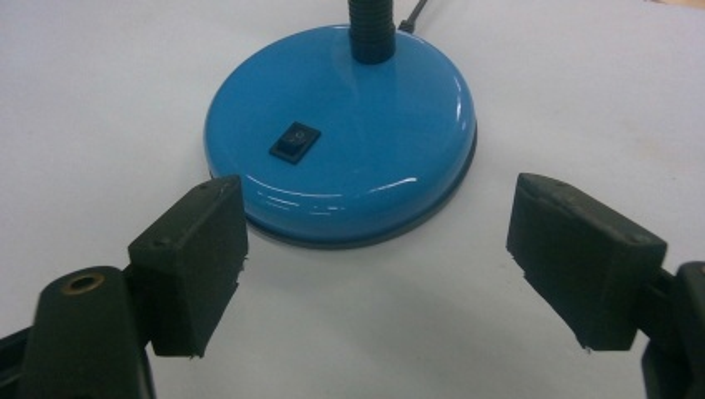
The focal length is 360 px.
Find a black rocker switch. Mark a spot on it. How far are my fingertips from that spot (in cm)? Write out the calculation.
Where the fingertips would meet: pixel (380, 220), depth: about 11.2 cm
Black rocker switch: pixel (295, 140), depth: about 16.7 cm
Ahead = object depth - fingertip depth = 16.7 - 11.2 = 5.5 cm
Right of the fingertips: about -3.5 cm
Down from the fingertips: about -3.4 cm
Total distance = sqrt(ahead^2 + right^2 + down^2) = sqrt(5.5^2 + (-3.5)^2 + (-3.4)^2) = 7.4 cm
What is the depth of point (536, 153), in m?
0.183
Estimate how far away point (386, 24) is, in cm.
18.0
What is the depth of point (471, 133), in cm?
17.1
